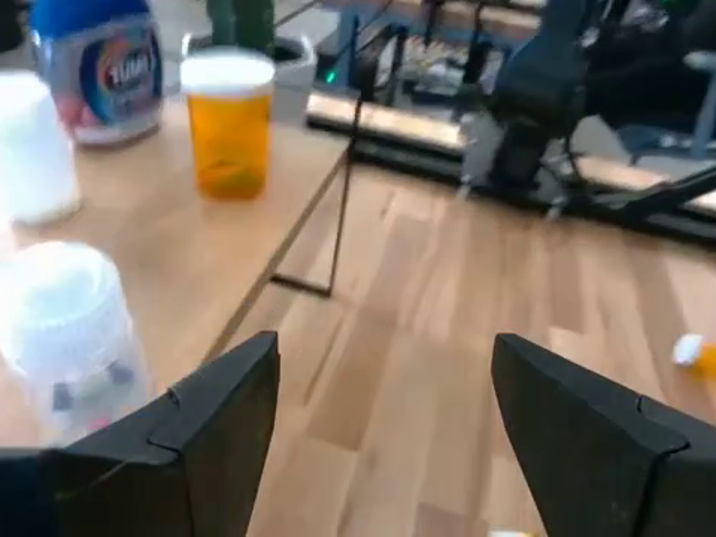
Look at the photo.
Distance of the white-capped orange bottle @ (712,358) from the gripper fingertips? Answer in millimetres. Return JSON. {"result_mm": 422}
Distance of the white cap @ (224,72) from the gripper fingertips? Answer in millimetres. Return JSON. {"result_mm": 187}
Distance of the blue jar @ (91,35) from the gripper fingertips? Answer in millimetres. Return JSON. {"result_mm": 248}
